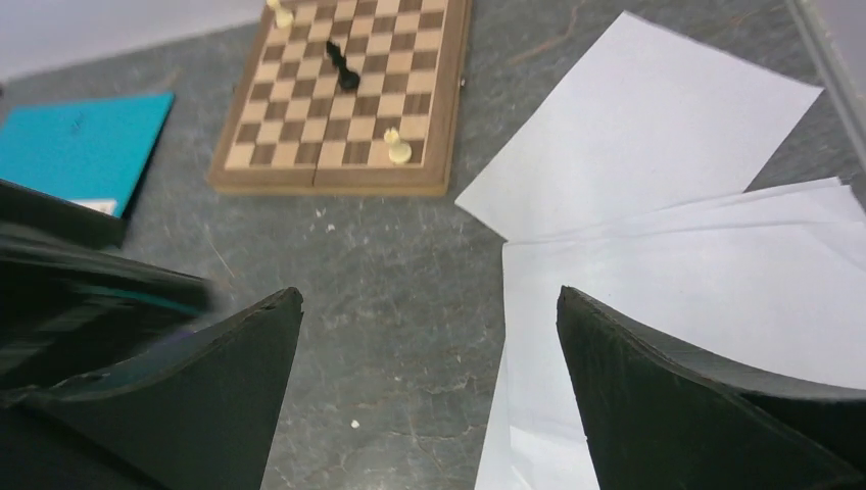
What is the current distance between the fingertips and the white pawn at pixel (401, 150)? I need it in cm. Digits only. 32.9
